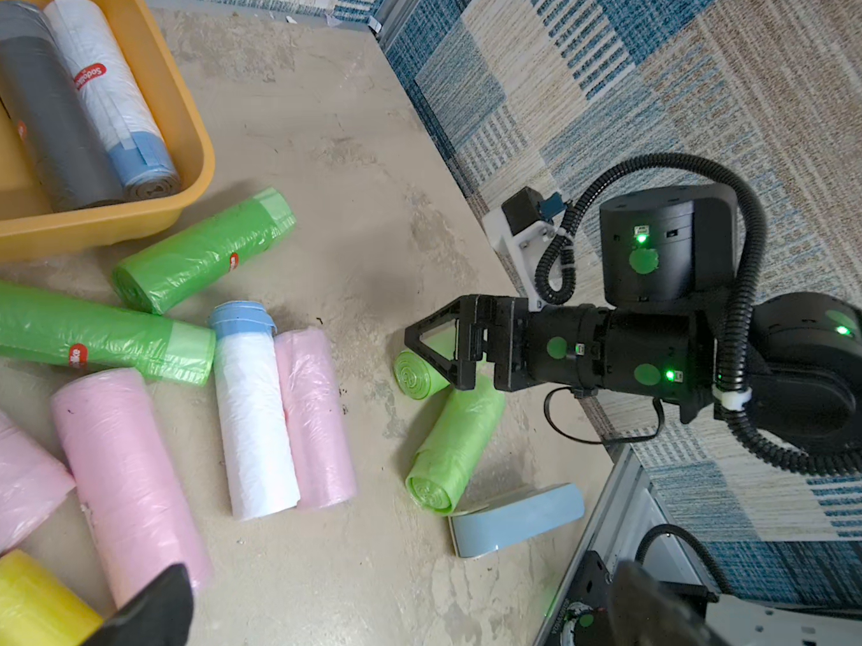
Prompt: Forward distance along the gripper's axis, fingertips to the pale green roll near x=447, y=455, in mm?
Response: 234

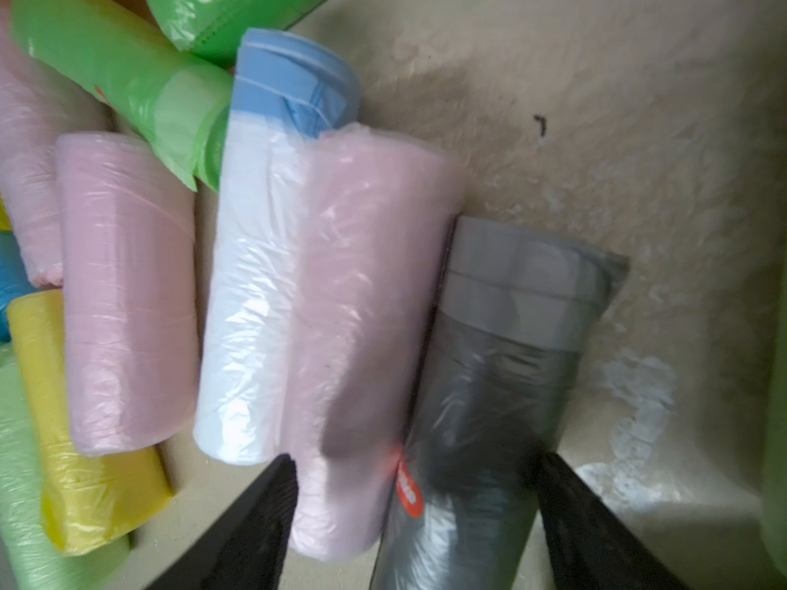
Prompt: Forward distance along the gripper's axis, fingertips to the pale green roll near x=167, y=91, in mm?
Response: 90

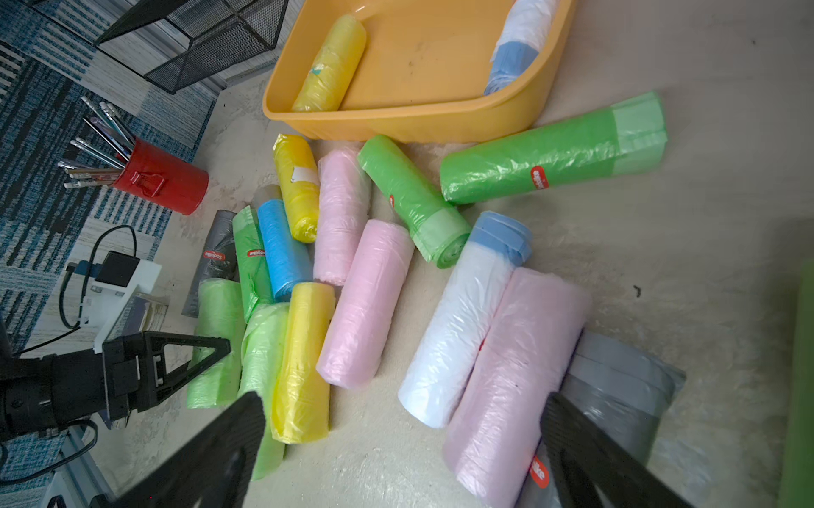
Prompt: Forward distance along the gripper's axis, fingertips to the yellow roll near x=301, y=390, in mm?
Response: 114

